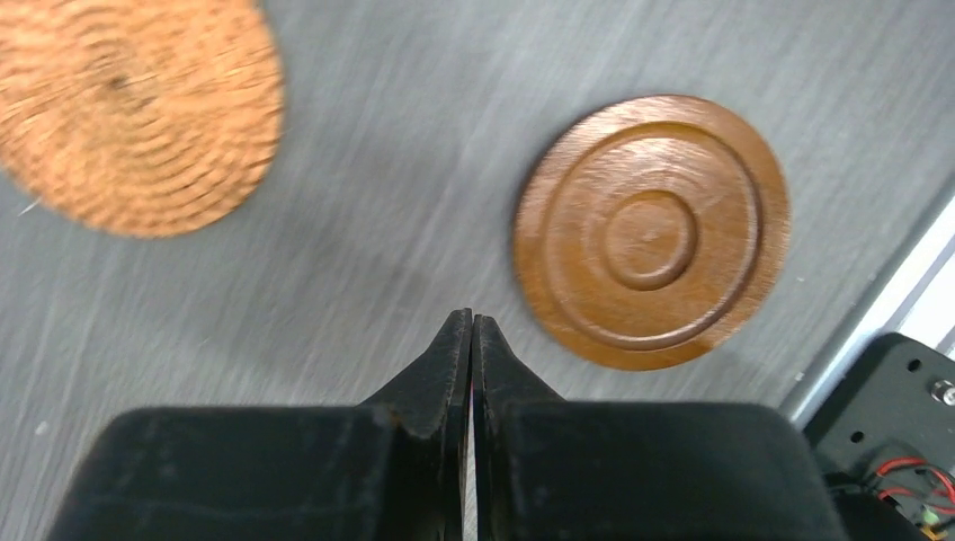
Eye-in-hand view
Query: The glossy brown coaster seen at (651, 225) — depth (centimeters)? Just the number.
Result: 19.6
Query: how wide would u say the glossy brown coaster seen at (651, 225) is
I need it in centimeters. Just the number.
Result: 11.2
